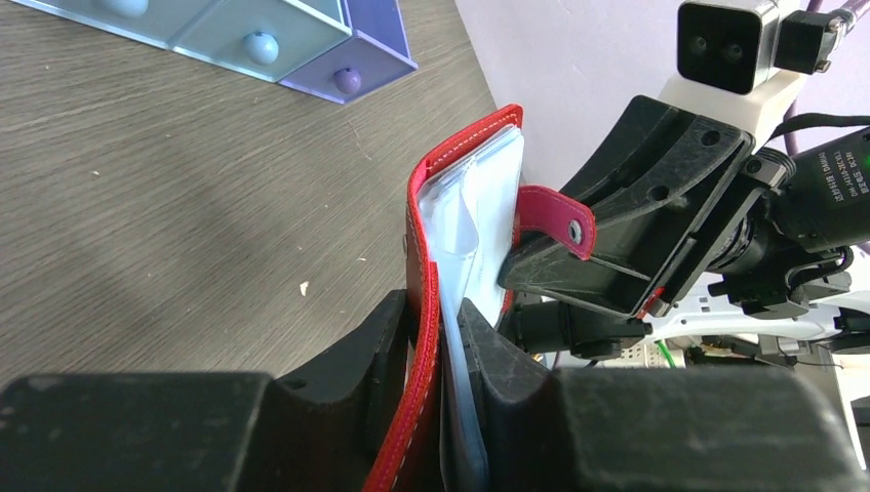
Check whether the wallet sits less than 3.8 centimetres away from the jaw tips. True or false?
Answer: False
